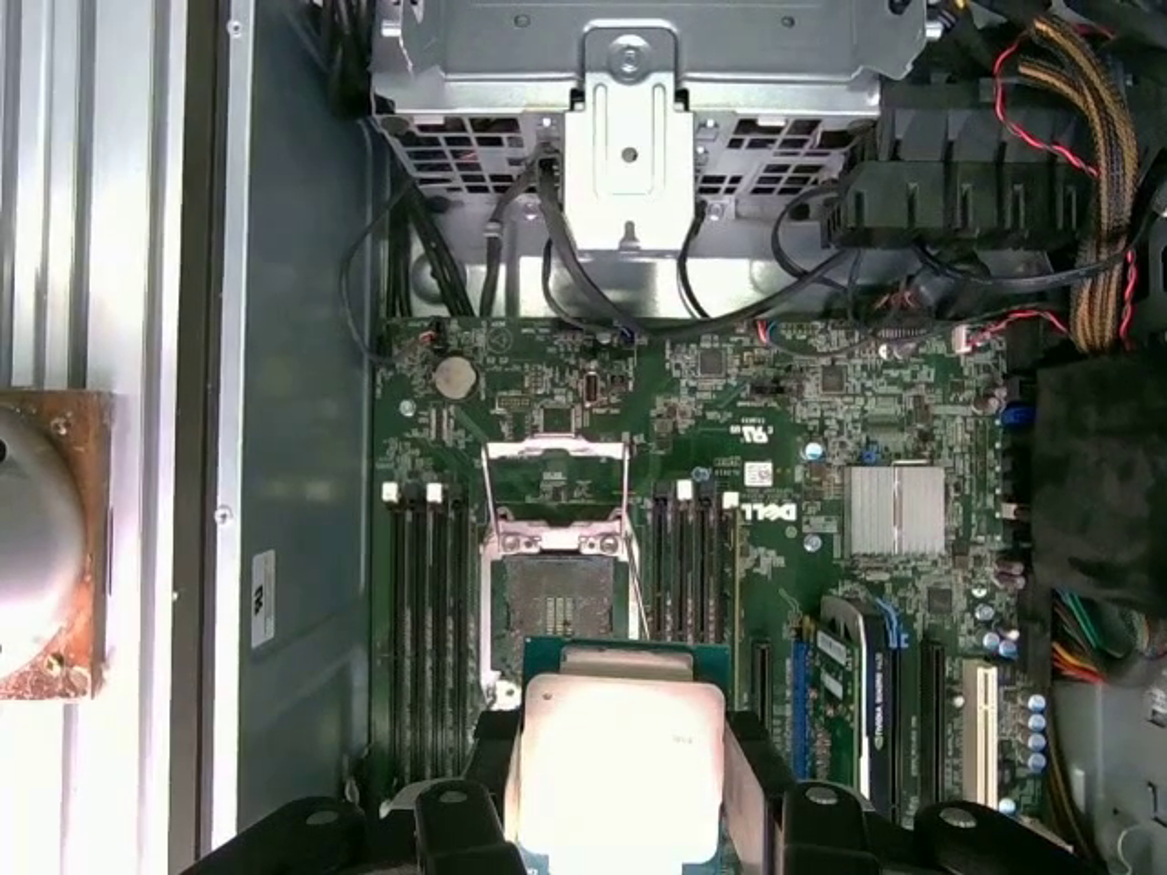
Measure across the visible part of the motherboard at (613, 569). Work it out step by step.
Real span ≈ 30.2 cm
Edge pixels: (372, 566), (1007, 574)
Span in the image = sqrt((1007 - 372)^2 + (574 - 566)^2) = 635 px
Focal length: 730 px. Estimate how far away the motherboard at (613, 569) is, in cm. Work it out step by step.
Depth = focal length * real span / span in the image = 730 * 30.2 / 635 = 34.7 cm
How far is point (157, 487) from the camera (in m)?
0.369
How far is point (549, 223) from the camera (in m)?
0.279
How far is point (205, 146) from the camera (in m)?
0.200
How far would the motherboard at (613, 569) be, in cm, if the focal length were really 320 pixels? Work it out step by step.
Depth = focal length * real span / span in the image = 320 * 30.2 / 635 = 15.2 cm
